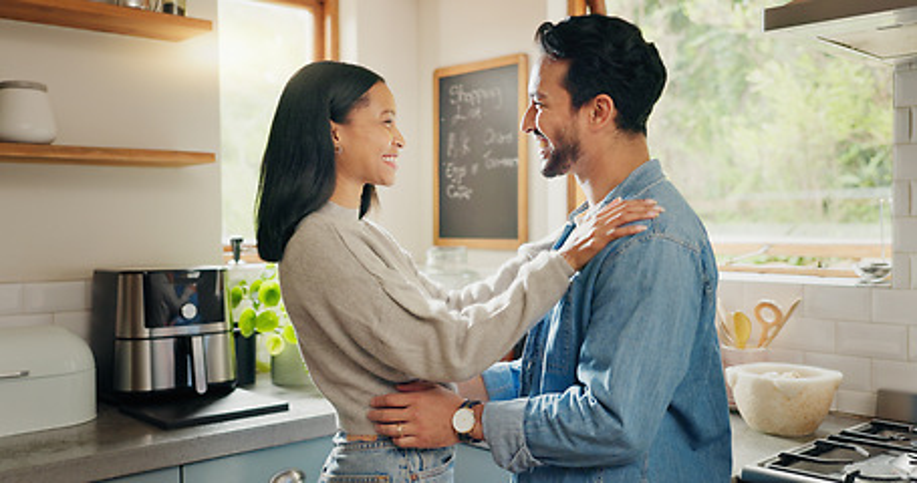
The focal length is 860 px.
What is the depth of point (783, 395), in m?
2.033
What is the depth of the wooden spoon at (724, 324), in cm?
244.3
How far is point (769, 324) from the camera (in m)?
2.355
